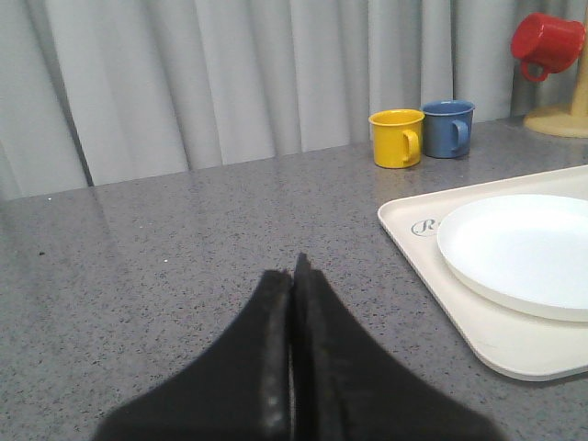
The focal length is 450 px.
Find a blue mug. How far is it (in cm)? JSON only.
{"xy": [447, 119], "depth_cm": 62.8}
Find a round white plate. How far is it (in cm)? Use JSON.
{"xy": [517, 247], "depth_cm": 42.3}
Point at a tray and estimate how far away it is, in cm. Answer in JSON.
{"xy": [527, 348], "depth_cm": 31.7}
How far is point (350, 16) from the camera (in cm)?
70.3
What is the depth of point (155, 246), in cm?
52.4
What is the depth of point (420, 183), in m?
0.59
